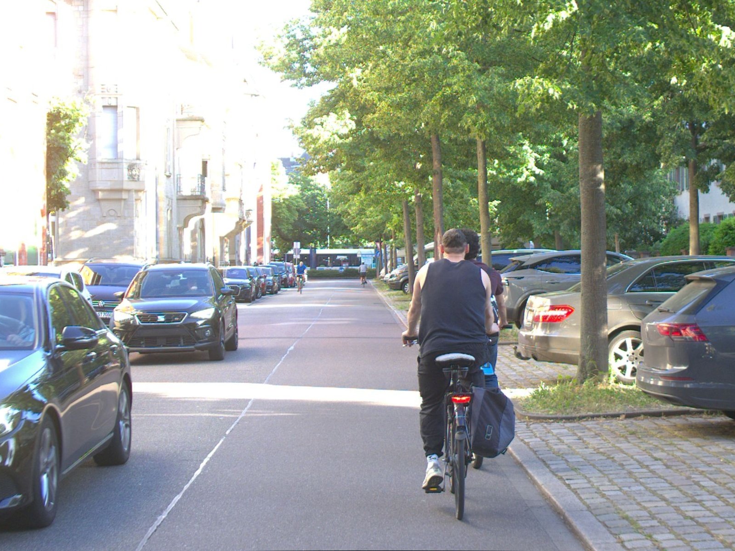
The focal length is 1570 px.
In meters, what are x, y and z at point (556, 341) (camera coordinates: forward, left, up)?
(18.16, -2.18, -0.76)

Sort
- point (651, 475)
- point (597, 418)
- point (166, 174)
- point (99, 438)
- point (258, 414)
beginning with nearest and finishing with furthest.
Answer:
point (99, 438) < point (651, 475) < point (597, 418) < point (258, 414) < point (166, 174)

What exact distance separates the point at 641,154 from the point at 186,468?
1071 inches

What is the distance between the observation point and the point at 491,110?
28.2 metres

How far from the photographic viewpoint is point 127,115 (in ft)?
193

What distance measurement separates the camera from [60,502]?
903 centimetres

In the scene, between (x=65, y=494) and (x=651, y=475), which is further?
(x=651, y=475)

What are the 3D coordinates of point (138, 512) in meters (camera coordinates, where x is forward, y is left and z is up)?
(9.77, 1.42, -1.46)

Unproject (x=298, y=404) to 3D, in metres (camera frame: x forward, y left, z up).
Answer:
(17.11, 0.75, -1.39)

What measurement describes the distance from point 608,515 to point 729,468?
2.09 m

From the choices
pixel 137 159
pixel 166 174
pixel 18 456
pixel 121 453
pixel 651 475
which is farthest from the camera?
pixel 166 174

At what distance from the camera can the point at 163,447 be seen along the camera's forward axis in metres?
13.2

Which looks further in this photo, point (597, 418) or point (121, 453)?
point (597, 418)

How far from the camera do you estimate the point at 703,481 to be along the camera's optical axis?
10.6 meters

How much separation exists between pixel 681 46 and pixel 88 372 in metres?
6.99

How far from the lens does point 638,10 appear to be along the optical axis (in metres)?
14.7

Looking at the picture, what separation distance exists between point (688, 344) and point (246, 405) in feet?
18.9

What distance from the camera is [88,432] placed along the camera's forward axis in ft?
32.8

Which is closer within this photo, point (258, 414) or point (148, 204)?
point (258, 414)

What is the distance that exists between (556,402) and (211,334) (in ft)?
32.0

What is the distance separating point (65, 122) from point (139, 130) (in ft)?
34.7

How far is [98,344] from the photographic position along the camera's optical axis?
400 inches

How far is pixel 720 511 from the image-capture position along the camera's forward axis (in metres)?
9.27
